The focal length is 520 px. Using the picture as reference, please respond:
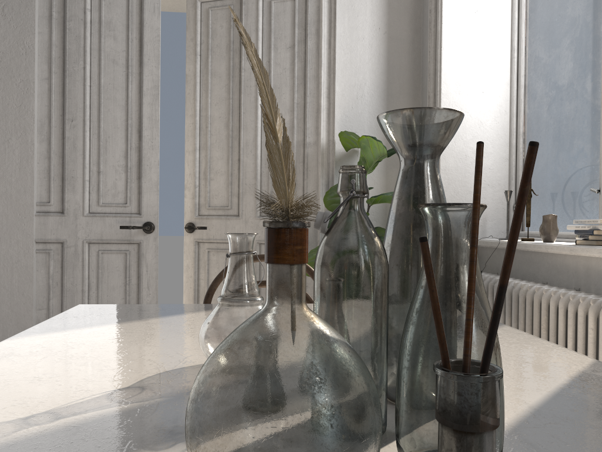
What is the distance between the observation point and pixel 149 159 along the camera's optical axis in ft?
11.4

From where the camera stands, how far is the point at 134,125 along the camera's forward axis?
3485 mm

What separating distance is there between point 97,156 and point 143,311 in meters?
2.38

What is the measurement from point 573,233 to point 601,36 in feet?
3.23

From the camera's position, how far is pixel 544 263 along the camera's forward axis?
2598 mm

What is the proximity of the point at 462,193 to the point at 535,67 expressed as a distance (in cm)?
85

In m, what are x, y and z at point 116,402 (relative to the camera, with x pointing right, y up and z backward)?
(-0.24, -0.22, -0.68)

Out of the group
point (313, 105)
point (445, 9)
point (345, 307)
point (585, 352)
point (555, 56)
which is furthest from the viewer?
point (313, 105)

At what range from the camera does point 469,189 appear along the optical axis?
331 centimetres

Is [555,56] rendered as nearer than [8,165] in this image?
Yes

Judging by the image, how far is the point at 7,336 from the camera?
3.38 m

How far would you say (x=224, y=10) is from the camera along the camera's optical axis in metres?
3.81

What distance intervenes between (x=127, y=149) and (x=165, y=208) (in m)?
41.8

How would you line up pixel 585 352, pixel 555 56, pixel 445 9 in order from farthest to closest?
pixel 445 9
pixel 555 56
pixel 585 352

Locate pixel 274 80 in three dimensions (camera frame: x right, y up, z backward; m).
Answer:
(-0.19, 1.06, -3.70)

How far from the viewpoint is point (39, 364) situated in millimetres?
854

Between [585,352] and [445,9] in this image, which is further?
[445,9]

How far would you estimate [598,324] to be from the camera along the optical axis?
7.22ft

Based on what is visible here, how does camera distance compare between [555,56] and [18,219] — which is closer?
[555,56]

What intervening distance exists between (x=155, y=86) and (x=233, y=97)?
0.57 meters

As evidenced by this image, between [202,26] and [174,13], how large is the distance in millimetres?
39201

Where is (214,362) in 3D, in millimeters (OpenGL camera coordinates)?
(-65, -100, -393)

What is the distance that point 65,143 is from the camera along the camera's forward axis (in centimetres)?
341
